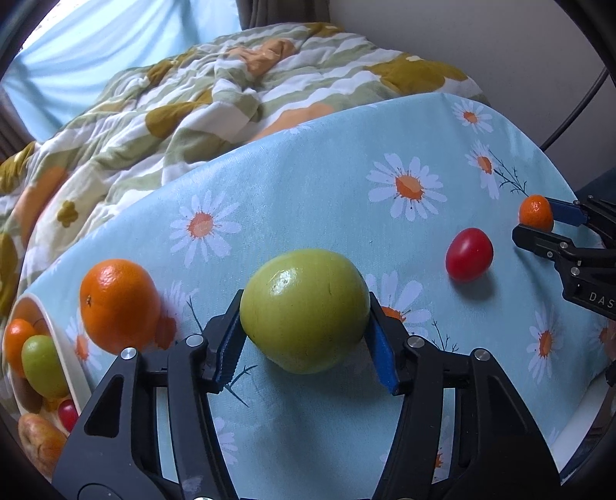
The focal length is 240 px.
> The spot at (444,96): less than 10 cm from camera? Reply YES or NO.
NO
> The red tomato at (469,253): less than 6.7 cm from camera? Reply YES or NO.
NO
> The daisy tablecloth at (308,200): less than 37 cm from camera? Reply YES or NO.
YES
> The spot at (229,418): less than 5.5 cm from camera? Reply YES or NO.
NO
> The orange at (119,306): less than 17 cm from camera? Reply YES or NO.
YES
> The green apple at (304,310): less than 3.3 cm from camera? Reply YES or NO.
NO
